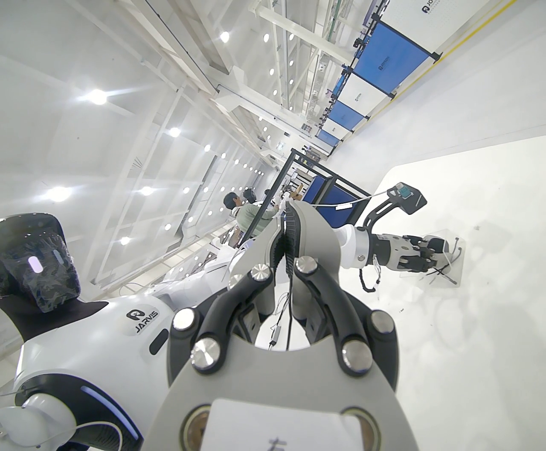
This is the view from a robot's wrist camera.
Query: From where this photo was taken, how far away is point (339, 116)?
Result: 5.44m.
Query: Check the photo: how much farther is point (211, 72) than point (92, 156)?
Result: 1.25m.
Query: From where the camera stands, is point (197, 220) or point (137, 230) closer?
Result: Point (137, 230).
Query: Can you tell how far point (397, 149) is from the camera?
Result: 2.69m.
